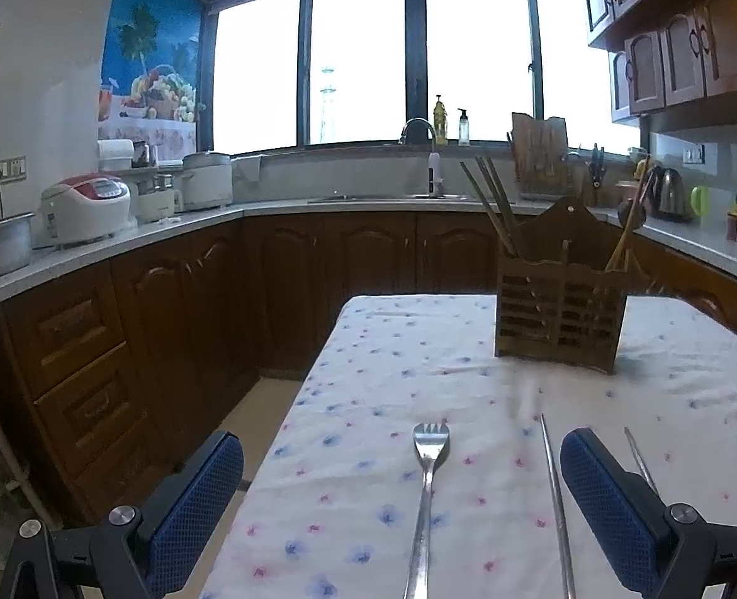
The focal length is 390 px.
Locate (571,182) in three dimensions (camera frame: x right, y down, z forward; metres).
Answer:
(0.848, -0.503, 1.457)

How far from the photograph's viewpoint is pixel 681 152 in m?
1.244

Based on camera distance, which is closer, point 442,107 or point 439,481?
point 439,481

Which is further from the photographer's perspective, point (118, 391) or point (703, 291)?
point (118, 391)

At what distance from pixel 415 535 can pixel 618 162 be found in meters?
1.866

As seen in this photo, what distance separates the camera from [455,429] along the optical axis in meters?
0.294

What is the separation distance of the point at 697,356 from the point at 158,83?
2170 millimetres

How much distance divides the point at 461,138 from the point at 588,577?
5.748 feet

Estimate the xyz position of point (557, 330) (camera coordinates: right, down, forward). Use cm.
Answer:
(19.7, 3.2, 37.8)

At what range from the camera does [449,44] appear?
5.283ft

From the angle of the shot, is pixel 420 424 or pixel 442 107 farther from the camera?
pixel 442 107

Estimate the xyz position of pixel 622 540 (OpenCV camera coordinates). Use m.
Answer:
(0.054, 0.052, 0.060)

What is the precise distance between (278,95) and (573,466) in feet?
7.037

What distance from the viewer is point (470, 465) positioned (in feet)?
0.825

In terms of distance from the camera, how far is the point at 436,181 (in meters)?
1.599

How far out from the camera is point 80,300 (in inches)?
29.54

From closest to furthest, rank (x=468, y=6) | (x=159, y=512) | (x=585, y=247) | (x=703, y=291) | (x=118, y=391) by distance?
(x=159, y=512) < (x=585, y=247) < (x=703, y=291) < (x=118, y=391) < (x=468, y=6)

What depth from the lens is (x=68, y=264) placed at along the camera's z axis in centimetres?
69.9

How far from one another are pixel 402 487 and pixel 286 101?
6.665 feet

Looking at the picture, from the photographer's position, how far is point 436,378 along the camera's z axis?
372 millimetres

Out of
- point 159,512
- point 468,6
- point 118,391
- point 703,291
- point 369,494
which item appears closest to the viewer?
point 159,512

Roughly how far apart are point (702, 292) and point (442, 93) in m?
1.510

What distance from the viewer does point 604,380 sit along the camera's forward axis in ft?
1.095
